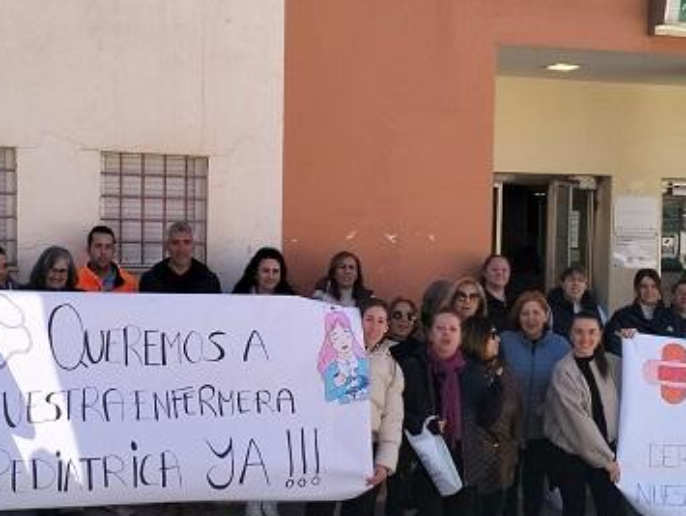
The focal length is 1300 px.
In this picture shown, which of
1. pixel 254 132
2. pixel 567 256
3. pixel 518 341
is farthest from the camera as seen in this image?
pixel 567 256

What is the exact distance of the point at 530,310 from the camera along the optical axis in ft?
27.2

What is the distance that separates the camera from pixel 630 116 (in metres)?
13.5

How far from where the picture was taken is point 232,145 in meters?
9.99

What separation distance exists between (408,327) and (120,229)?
295 centimetres

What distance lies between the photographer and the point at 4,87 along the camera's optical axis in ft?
30.5

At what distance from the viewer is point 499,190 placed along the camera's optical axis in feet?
43.9

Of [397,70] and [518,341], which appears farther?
[397,70]

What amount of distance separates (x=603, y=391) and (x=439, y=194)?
10.9 feet

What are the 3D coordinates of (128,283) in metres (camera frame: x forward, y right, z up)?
(9.06, -1.51, -0.18)

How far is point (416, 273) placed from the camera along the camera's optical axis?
1050cm

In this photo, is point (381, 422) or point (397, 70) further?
point (397, 70)

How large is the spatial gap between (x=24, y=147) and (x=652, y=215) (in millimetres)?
6950

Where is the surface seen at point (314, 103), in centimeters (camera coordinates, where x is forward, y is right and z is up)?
(1019, -23, 121)

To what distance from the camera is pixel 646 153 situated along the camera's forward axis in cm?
1355

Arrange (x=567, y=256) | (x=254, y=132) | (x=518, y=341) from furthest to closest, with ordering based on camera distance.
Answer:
(x=567, y=256)
(x=254, y=132)
(x=518, y=341)

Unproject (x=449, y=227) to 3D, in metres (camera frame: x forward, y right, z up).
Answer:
(10.57, 0.85, 0.25)

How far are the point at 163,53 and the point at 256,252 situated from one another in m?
1.66

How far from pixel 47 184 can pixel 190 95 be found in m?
1.29

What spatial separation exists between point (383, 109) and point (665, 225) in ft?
15.2

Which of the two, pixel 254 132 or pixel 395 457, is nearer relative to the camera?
pixel 395 457

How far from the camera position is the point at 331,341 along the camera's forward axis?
23.4 feet

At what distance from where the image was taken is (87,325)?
684cm
